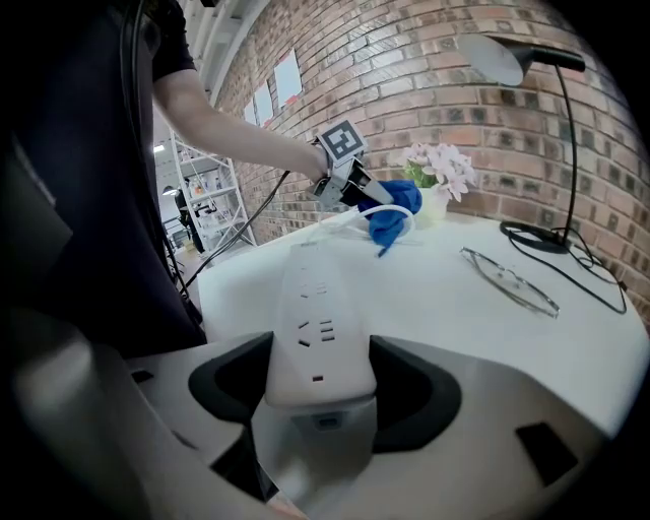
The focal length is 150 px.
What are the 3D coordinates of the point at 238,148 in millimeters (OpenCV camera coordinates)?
(-130, -165, 185)

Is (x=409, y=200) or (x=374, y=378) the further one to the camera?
(x=409, y=200)

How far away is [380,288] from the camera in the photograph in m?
0.160

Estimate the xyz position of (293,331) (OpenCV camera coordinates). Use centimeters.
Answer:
(-2.2, 5.2, 10.1)

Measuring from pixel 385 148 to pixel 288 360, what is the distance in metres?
0.610

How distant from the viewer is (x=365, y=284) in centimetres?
17.0

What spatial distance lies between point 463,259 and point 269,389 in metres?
0.266

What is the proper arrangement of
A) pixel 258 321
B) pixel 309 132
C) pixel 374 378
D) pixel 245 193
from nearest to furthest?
1. pixel 374 378
2. pixel 258 321
3. pixel 309 132
4. pixel 245 193

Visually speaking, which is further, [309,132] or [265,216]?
[265,216]

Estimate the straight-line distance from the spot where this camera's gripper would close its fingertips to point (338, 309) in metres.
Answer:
0.024

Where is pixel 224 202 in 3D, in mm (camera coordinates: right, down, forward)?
(-1535, -858, 2069)

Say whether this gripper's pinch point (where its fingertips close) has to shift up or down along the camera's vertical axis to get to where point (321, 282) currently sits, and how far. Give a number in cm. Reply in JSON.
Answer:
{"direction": "up", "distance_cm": 3.1}

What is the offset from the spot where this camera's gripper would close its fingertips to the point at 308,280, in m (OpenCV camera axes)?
(-0.007, -0.032, 0.032)

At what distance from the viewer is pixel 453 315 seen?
4.31 inches

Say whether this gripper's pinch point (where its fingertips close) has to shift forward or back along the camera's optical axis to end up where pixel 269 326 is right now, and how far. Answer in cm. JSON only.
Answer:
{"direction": "forward", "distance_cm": 2.9}

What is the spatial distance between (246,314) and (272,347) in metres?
0.077

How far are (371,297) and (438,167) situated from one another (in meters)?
0.323

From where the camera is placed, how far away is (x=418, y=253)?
8.32 inches

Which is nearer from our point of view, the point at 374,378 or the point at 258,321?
the point at 374,378

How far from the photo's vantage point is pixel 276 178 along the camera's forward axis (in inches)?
38.53

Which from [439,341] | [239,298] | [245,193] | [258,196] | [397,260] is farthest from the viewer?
[245,193]

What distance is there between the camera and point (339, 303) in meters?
0.118

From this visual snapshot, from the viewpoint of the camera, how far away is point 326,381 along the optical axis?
0.228ft

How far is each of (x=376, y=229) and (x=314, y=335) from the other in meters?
0.226

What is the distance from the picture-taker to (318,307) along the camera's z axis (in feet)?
0.378

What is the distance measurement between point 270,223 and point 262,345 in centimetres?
138.9

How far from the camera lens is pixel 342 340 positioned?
0.094 m
